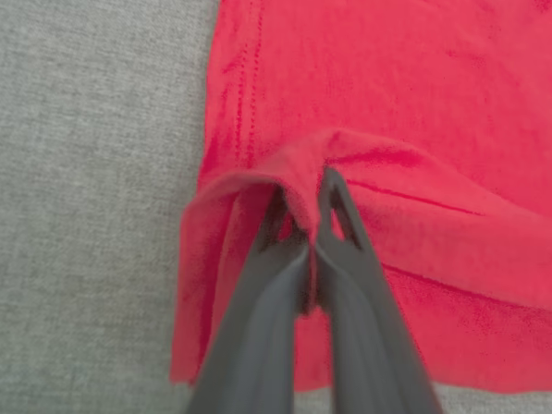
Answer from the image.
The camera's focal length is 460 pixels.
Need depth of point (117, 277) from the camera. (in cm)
13.2 centimetres or so.
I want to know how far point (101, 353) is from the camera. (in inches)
It's roughly 5.1 inches from the lens.
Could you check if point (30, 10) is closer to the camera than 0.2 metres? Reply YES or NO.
YES
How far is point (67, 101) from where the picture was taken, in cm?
The camera is 13.8 centimetres from point (67, 101).
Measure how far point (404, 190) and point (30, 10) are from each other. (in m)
Straight line: 0.133 metres.
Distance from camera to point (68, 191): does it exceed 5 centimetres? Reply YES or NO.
YES
